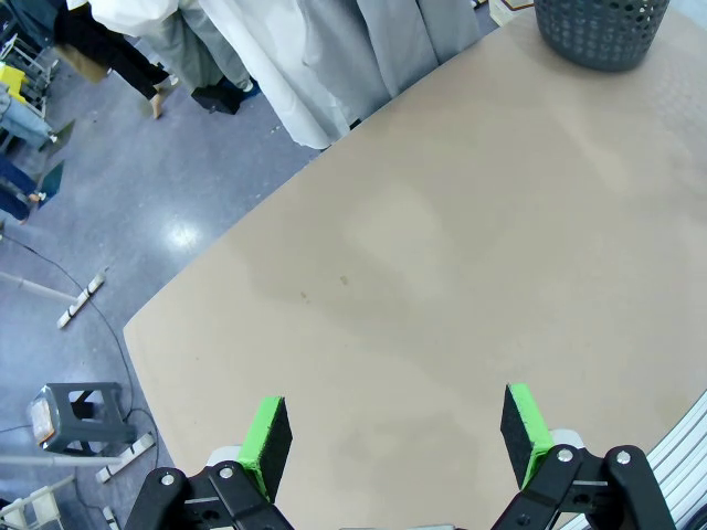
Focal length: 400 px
The distance from the camera to the spot at (84,109) is 2595 mm.
The spot at (206,423) sits 506 mm from the camera.
In camera coordinates, the spot at (202,36) has a depth of 1569 mm.
